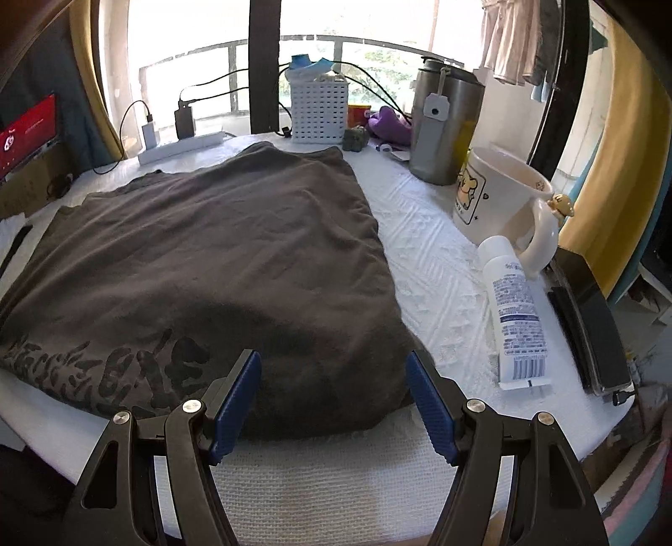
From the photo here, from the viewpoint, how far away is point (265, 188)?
247mm

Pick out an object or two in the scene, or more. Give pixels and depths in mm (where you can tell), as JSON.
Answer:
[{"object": "white basket", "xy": [318, 109], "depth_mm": 349}, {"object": "white tube", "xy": [516, 311], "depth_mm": 143}, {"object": "black box", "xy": [588, 318]}, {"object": "cream mug", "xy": [499, 201], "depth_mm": 181}, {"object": "steel flask", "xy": [444, 125], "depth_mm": 233}]

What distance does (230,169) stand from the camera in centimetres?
29.1

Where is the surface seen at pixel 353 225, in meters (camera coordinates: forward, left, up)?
(0.211, -0.018, 0.051)

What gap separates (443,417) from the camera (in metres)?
0.07

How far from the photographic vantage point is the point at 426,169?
0.947 feet

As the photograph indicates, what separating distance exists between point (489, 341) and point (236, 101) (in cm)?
213.3

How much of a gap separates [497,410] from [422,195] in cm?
24.3

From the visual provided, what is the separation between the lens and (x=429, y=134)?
248 millimetres

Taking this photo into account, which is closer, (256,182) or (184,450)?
(184,450)

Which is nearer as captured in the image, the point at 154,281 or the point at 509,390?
the point at 509,390

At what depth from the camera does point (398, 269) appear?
0.644ft

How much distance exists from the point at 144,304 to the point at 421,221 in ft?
0.84

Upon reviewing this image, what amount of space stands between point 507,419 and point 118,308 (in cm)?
24.9

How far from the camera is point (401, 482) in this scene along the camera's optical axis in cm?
9.8

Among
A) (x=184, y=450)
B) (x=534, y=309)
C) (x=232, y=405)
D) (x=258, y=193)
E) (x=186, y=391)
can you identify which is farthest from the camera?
(x=258, y=193)

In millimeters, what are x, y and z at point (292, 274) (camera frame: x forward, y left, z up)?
(176, 27, 8)

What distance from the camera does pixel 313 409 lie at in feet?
0.37
